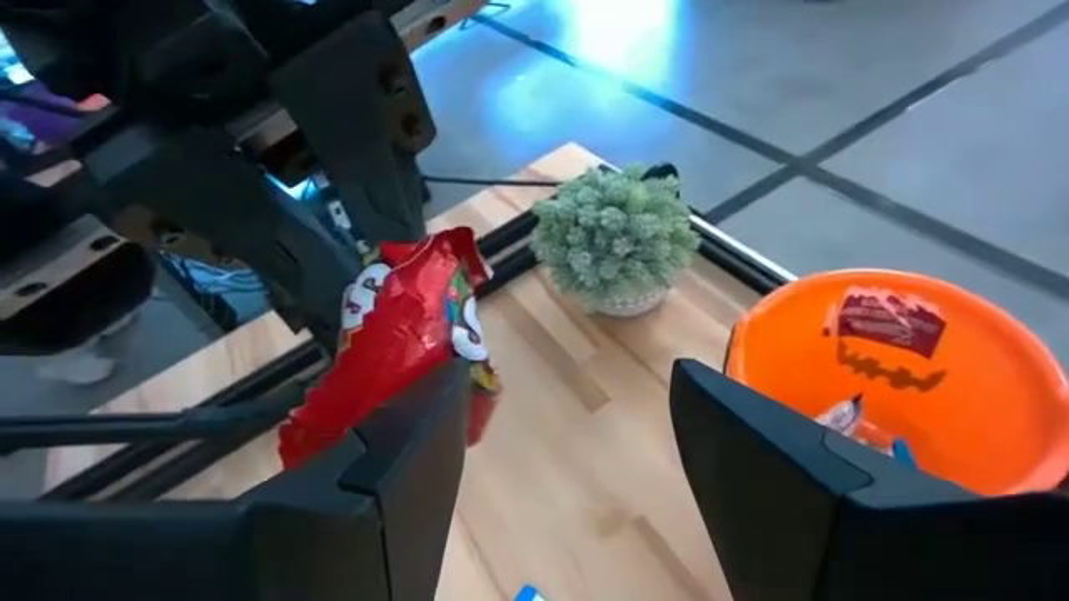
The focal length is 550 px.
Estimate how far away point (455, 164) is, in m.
2.54
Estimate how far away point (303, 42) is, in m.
0.12
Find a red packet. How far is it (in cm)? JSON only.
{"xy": [410, 319], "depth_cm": 10.3}
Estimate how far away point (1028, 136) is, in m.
1.75
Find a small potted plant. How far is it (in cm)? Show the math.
Position in the image: (613, 242)
Edge pixels: (590, 171), (640, 313)
Size in the image = sqrt((640 - 590)**2 + (313 - 171)**2) = 151 px
Actual size ~ 14.1 cm
Distance = focal length * actual size / size in the image = 550 * 14.1 / 151 = 51.4 cm
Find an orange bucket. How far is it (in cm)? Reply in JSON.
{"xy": [889, 336], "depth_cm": 37.4}
